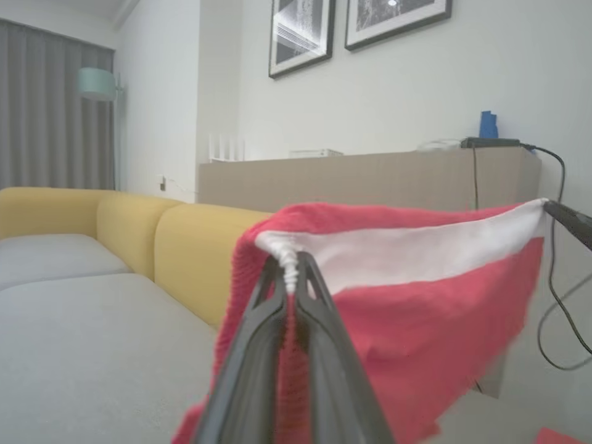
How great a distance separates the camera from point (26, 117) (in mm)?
2577

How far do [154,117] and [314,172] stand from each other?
5.450 ft

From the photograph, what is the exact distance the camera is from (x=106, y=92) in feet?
8.647

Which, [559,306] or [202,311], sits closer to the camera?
[559,306]

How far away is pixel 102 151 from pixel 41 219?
119.7 cm

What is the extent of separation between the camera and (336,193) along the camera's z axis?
40.18 inches

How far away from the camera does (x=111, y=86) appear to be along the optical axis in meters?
2.668

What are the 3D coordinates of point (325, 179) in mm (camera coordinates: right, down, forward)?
(102, -146, 1056)

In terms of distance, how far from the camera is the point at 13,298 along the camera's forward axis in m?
0.902

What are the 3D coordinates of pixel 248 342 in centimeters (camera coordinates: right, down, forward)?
(-1.1, 2.8, 6.9)

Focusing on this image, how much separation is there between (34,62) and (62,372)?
128.23 inches

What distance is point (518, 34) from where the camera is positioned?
86.3 cm

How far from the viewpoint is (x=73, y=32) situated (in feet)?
8.927

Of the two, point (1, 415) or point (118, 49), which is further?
point (118, 49)

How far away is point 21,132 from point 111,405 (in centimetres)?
316.8

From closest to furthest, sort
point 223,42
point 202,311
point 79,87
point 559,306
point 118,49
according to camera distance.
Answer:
point 559,306
point 202,311
point 223,42
point 79,87
point 118,49

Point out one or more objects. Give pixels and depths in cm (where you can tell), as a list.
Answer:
- sofa seat (78, 333): 70.9 cm
- garment (417, 296)

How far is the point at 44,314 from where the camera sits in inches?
31.51
